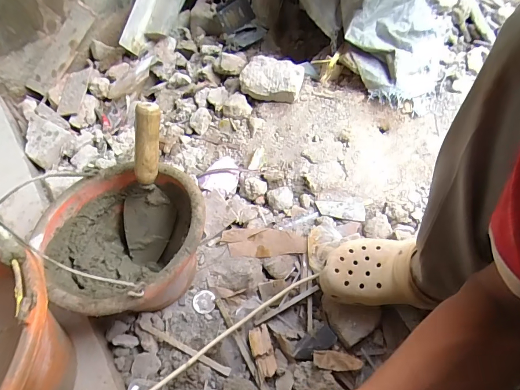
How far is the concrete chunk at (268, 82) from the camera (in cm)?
81.5
